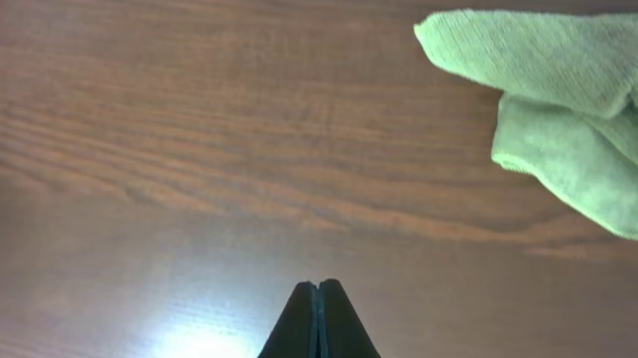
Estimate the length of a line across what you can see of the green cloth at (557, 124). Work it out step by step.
True size ≈ 13.6 cm
Edge pixels: (556, 196), (560, 15)
Apparent size = √((560 - 556)² + (196 - 15)²) = 181 px
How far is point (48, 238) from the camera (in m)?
0.363
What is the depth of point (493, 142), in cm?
31.3
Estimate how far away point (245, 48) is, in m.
0.366
